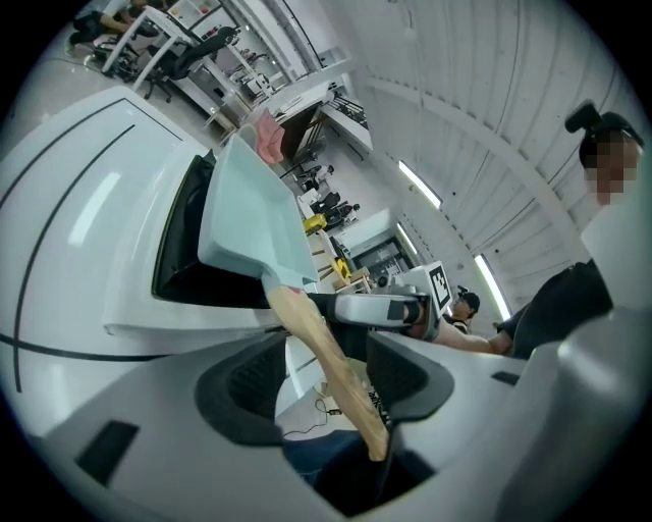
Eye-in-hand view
Question: What distance is the spot at pixel <346, 138> from the camera at, in feet?
Answer: 14.6 feet

Question: What's the z-distance of the spot at pixel <386, 248> from the camera, in feet?
Answer: 16.9 feet

Question: How far away does the spot at pixel <259, 243> sit from the point where this was shot, in feet?
Answer: 0.6 feet

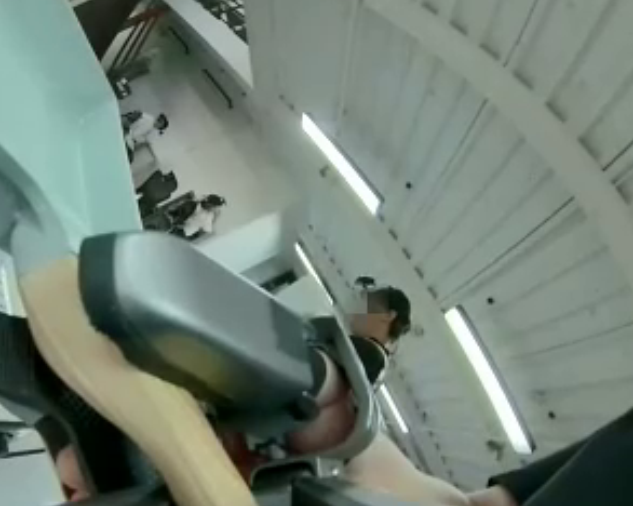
Question: What distance is the spot at pixel <420, 107> from the camera at, in feet?
Answer: 8.0 feet

Question: What's the z-distance of the spot at pixel <387, 137> from the camera, in feet?
Answer: 9.6 feet

Question: How far away does the spot at pixel <493, 280> sit from the point where this was shot, in feet?
Answer: 8.1 feet

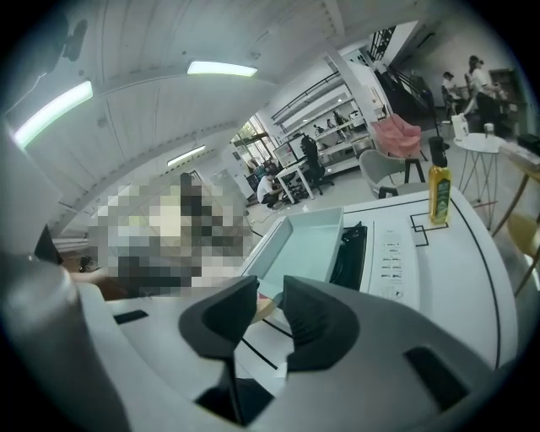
Question: What distance is the black stove at <350, 254> from the camera at, in feet?
Answer: 0.7 feet

Question: What's the z-distance of the pale teal rectangular frying pan at <304, 245> from the camera, in feet?
Answer: 0.9 feet

Question: How far away does the spot at pixel <379, 256> sit from the point where this was shot, in feet?
Answer: 0.6 feet

